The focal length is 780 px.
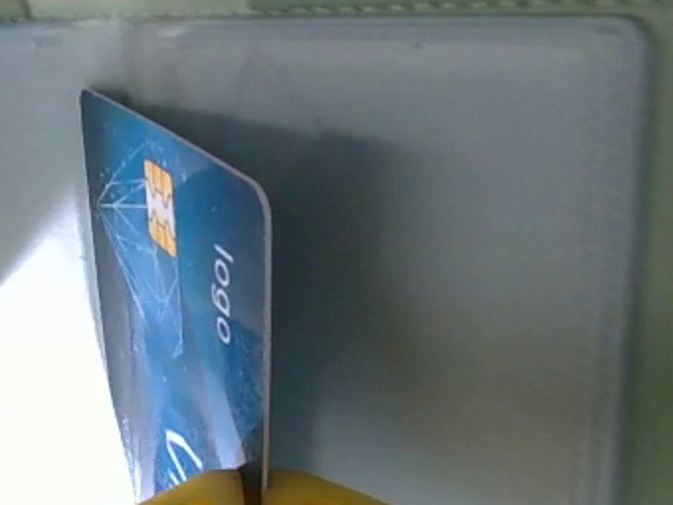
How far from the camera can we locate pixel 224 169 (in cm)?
8.8

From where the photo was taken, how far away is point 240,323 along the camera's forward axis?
92 millimetres

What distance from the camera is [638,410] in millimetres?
93

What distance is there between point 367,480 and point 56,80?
0.259ft

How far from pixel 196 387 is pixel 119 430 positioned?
0.04 metres

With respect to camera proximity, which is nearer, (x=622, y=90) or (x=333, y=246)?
(x=622, y=90)

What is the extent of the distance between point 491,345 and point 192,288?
38mm

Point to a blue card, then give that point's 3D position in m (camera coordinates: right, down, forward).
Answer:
(181, 296), at (-0.021, 0.006, 0.102)

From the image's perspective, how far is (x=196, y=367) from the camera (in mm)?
103

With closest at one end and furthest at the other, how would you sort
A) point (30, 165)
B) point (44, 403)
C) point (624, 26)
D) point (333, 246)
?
point (624, 26)
point (333, 246)
point (30, 165)
point (44, 403)

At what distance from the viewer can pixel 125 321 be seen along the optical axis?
0.12 metres

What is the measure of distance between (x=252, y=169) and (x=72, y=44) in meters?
0.04

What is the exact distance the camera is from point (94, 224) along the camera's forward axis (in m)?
0.12

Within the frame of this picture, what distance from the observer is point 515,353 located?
98mm

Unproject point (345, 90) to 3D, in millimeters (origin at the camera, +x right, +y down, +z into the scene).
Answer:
(1, -20, 96)

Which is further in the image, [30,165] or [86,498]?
[86,498]

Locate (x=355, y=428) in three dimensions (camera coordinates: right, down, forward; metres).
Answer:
(0.002, 0.025, 0.115)

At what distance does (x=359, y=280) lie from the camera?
10.5cm
